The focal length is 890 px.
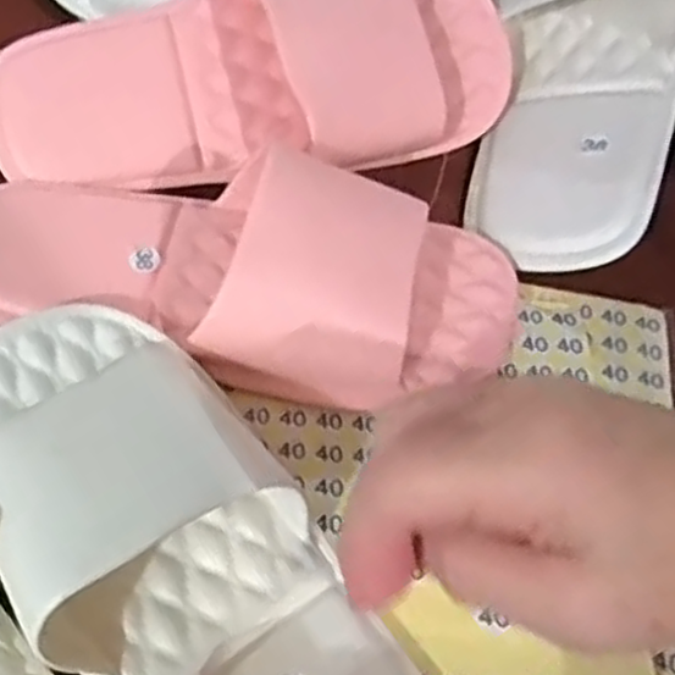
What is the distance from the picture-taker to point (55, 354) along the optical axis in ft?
1.072

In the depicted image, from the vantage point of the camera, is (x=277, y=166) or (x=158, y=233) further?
(x=158, y=233)

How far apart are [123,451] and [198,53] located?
20.6 cm

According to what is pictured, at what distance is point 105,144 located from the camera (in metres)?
0.398

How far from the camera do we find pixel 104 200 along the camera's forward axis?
1.252 feet

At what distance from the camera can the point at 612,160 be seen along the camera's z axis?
39.5cm

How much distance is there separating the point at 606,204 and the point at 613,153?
0.089 feet

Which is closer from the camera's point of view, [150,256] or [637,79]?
[150,256]

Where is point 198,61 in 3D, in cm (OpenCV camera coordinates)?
(-6.4, -12.6, 40.1)

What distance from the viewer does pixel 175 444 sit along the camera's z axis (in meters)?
0.281

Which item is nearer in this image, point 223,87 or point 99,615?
point 99,615

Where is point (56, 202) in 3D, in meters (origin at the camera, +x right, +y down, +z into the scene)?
(-0.123, -0.060, 0.378)

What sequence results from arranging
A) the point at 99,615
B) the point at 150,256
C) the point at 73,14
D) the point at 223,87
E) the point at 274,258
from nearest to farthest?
the point at 99,615 < the point at 274,258 < the point at 150,256 < the point at 223,87 < the point at 73,14

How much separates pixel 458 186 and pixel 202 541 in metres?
0.217

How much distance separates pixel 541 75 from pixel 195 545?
0.279 meters

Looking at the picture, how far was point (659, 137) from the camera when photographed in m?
0.396

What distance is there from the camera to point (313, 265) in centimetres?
32.4

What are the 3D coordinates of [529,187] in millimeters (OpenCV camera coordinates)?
(83, -67, 408)

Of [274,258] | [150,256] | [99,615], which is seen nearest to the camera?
[99,615]

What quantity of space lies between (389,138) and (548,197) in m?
0.074

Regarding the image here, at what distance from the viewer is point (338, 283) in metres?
0.326

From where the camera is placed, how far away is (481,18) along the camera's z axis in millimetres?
421

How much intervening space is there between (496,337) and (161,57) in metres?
0.194
